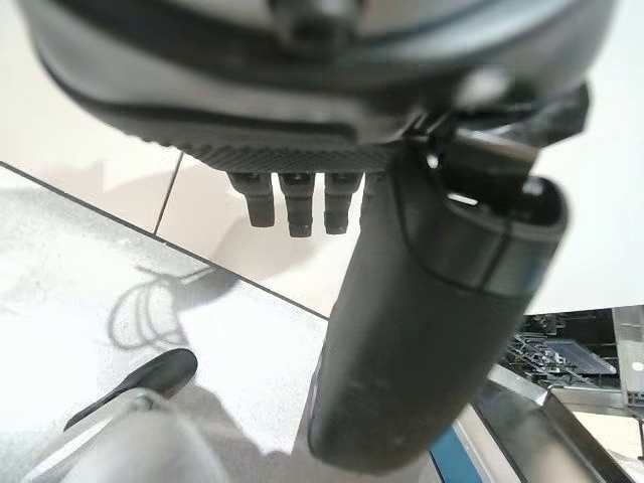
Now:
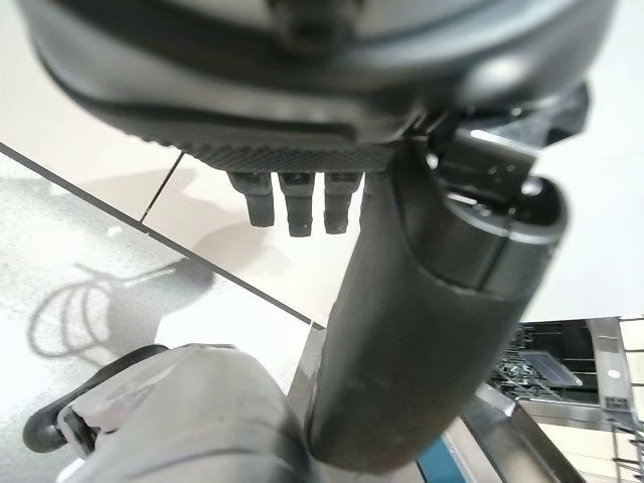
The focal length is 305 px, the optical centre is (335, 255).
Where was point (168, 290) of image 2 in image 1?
[188, 296]
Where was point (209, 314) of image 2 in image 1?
[228, 316]
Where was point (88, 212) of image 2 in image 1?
[108, 228]
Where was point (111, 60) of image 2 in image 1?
on the gripper
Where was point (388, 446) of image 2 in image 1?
on the gripper
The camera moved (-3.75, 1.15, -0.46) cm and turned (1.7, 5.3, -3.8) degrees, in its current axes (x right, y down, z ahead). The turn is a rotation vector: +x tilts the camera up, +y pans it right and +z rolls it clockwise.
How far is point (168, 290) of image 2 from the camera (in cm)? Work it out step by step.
Match in image 1: (188, 296)
Lens distortion: small
Corrected for the turn = (188, 296) rotated by (-1.7, -5.3, 3.8) degrees = (148, 296)
Parallax in x = 148 - 168 = -20 px
Pixels from centre = 148 - 335 = -187 px
Depth = (focal length * move right - pixels from centre * move ahead) / parallax = (305 * (-3.75) - (-187) * (-0.46)) / (-20) = (-1143.75 - 86.02) / (-20) = -1229.77 / (-20) = 61.5 cm
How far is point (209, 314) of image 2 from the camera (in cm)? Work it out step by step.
Match in image 1: (228, 316)
Lens distortion: small
Corrected for the turn = (228, 316) rotated by (-1.7, -5.3, 3.8) degrees = (190, 319)
Parallax in x = 190 - 209 = -19 px
Pixels from centre = 190 - 335 = -145 px
Depth = (focal length * move right - pixels from centre * move ahead) / parallax = (305 * (-3.75) - (-145) * (-0.46)) / (-19) = (-1143.75 - 66.7) / (-19) = -1210.45 / (-19) = 63.7 cm
